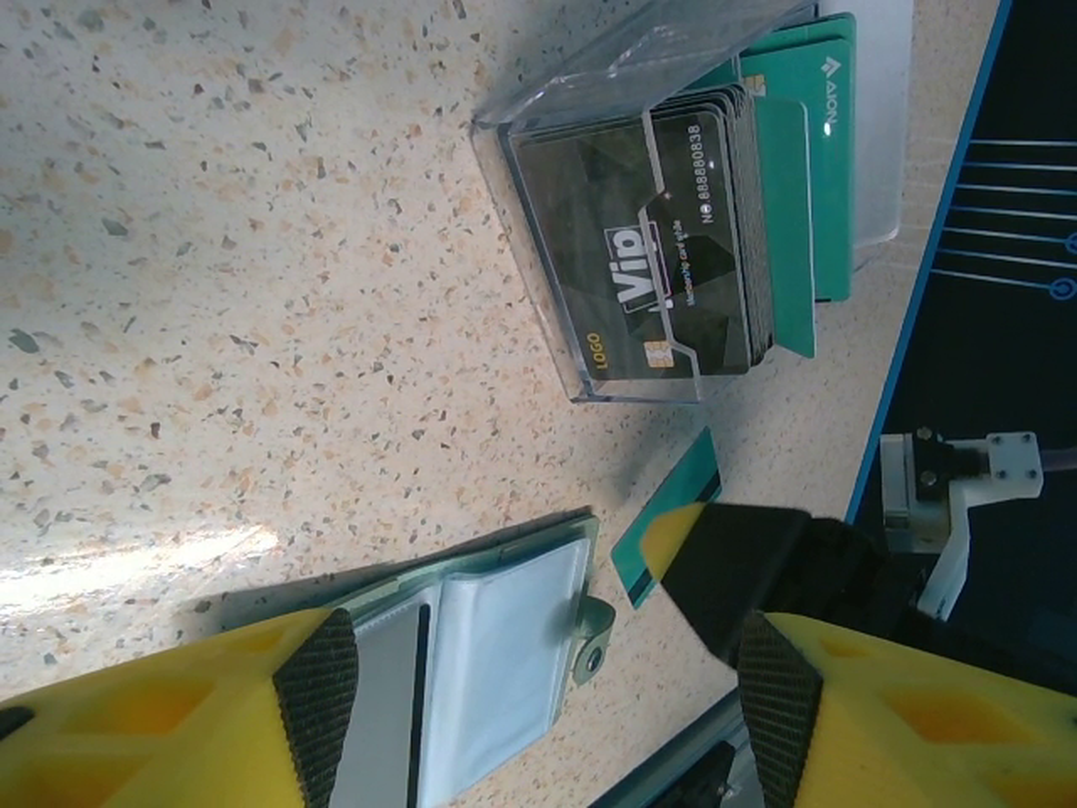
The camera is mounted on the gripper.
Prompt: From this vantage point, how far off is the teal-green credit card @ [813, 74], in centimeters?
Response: 18.4 cm

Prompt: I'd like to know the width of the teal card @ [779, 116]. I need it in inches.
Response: 0.5 in

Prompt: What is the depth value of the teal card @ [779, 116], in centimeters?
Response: 16.9 cm

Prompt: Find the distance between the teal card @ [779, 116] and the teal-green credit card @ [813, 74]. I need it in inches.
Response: 1.1 in

